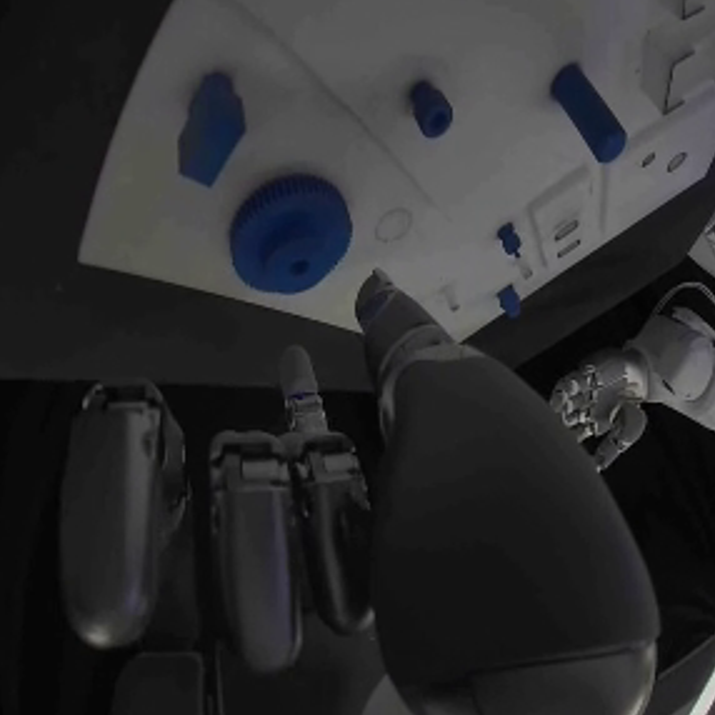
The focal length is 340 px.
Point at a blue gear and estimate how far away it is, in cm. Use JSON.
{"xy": [293, 231], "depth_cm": 13.9}
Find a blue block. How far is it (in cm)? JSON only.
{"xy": [213, 126], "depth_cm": 7.8}
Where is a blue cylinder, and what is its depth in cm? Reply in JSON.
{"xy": [571, 88], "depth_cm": 11.0}
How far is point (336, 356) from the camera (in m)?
0.311
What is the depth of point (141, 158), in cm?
9.5
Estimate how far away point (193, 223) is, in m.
0.132
